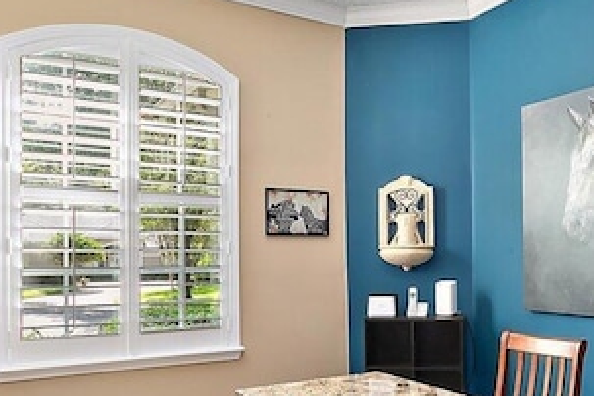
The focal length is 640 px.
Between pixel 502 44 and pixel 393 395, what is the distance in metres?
2.43

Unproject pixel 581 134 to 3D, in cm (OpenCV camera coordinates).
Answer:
(149, -34, 316)

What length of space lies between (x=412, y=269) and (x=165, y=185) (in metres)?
1.62

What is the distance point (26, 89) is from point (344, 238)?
1977 millimetres

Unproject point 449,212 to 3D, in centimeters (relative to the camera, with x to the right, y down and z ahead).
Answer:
(102, 10, 410)

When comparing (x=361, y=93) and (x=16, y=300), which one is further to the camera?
(x=361, y=93)

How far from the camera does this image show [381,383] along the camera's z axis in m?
2.59

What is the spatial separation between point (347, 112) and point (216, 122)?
90cm

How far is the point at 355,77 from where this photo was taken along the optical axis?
433 centimetres

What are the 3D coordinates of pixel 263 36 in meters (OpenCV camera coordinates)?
(-0.18, -1.00, 4.12)

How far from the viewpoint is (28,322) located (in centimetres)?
343

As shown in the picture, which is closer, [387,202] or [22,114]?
[22,114]

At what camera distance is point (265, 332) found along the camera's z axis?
3956 mm

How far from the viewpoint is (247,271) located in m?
3.94

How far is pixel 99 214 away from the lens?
3.60 metres

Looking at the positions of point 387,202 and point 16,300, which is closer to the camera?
point 16,300

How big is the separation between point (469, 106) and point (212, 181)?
171cm

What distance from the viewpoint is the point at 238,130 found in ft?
13.0

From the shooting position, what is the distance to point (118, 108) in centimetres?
369

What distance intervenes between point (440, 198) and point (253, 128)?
1.27 meters

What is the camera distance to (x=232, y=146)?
395 cm
